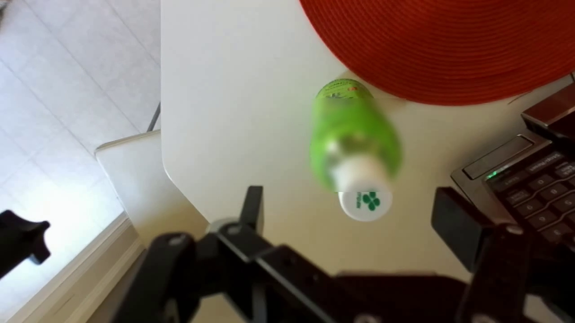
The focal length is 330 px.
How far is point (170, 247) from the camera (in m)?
0.104
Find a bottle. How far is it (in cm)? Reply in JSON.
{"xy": [354, 147], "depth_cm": 19.3}
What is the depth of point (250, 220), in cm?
12.7
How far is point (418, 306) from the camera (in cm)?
8.4
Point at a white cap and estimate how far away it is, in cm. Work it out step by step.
Location: (360, 178)
Endpoints: (353, 156), (372, 220)
Apparent size = sqrt((372 - 353)^2 + (220 - 156)^2) = 67 px
True size ≈ 3.8 cm
Distance from the camera = focal length * true size / apparent size = 330 * 3.8 / 67 = 18.7 cm
